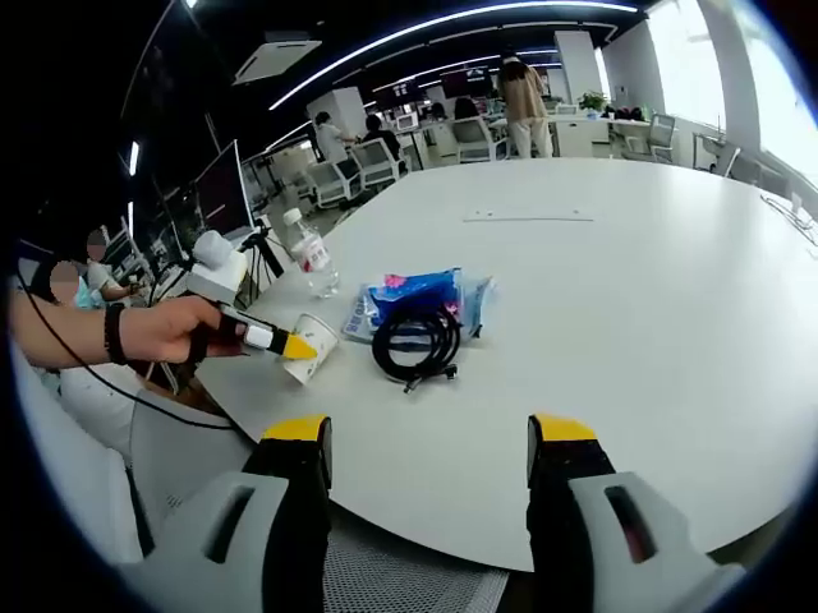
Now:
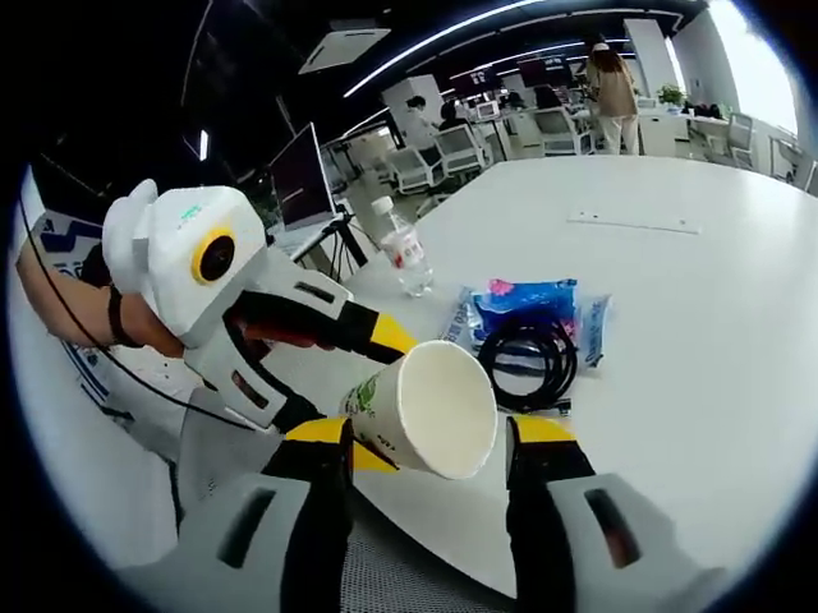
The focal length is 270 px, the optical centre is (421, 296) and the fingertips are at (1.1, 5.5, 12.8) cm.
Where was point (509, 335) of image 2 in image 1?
[400, 319]
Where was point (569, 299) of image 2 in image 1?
[450, 283]
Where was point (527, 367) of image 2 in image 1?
[417, 343]
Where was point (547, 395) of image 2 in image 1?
[434, 363]
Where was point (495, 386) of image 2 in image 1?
[390, 362]
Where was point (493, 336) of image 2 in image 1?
[387, 321]
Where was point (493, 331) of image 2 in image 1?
[387, 317]
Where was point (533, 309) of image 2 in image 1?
[420, 295]
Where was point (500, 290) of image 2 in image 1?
[394, 283]
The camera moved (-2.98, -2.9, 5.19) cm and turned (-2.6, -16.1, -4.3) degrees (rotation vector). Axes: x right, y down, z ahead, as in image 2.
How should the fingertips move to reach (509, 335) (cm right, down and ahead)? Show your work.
Same point in image 1: (400, 319)
Lens distortion: too large to triangulate
Depth by eye ≈ 28.5 cm
Right of the camera ≈ 9.7 cm
Down from the camera ≈ 4.2 cm
Offset = (right, down, depth) − fingertips = (9.7, 4.2, 28.5) − (1.1, 5.5, 12.8) = (8.6, -1.3, 15.7) cm
Is that point where the fingertips would close? no
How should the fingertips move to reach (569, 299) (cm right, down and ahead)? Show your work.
Same point in image 1: (450, 283)
Lens distortion: too large to triangulate
Depth by eye ≈ 26.0 cm
Right of the camera ≈ 15.9 cm
Down from the camera ≈ 0.3 cm
Offset = (right, down, depth) − fingertips = (15.9, 0.3, 26.0) − (1.1, 5.5, 12.8) = (14.8, -5.2, 13.2) cm
Is that point where the fingertips would close? no
